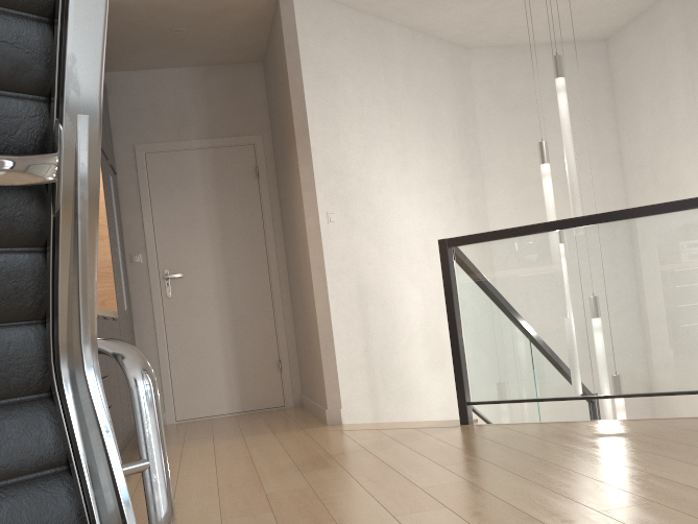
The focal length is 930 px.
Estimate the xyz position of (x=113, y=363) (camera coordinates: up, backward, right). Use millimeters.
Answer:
(-563, -5140, -1300)

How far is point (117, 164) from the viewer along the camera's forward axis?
7.09 m

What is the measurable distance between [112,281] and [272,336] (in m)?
1.68

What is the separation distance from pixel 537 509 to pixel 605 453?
0.89m

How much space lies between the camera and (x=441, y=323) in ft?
22.0

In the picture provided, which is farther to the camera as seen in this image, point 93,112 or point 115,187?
point 115,187

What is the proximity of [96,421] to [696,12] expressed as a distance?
6.51 meters

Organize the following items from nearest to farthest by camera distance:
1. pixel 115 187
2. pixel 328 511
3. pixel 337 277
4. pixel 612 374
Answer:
pixel 328 511, pixel 612 374, pixel 337 277, pixel 115 187

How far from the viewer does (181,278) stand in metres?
7.10

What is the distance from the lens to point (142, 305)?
7.04 m

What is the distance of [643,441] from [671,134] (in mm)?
3781

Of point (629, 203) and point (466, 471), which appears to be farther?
point (629, 203)

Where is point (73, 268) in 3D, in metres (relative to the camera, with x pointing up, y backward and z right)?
(-0.01, -0.74, -0.22)

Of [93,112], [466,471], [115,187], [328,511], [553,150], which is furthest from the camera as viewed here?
[553,150]

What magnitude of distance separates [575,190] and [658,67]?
6.42 ft

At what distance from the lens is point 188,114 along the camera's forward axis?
7.20 meters

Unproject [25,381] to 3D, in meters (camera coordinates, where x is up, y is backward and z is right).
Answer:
(-0.09, -0.73, -0.25)

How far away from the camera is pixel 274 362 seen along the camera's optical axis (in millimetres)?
7162

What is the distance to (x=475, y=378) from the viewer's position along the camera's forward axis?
192 inches

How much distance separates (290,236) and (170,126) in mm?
1351

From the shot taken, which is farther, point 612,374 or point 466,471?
point 612,374

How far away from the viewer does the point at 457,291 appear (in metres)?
4.96

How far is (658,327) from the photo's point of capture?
4304 mm
